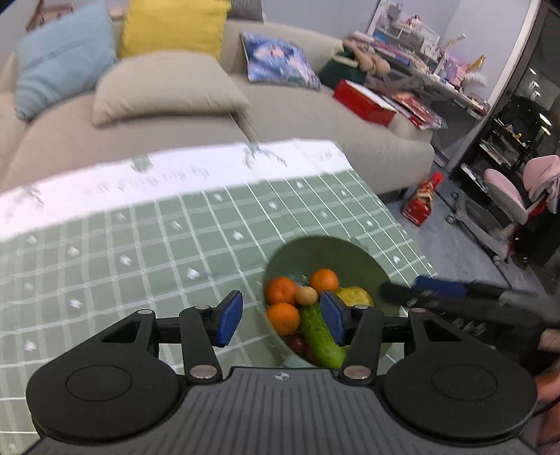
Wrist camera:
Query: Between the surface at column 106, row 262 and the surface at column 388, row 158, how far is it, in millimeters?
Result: 1022 mm.
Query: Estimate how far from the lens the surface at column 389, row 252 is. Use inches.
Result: 19.8 in.
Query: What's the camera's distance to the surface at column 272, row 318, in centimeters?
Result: 30.2 cm.
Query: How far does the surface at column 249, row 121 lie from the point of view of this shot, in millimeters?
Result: 728 mm.
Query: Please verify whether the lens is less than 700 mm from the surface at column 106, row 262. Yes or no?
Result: Yes.
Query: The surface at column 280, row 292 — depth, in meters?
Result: 0.336 m.
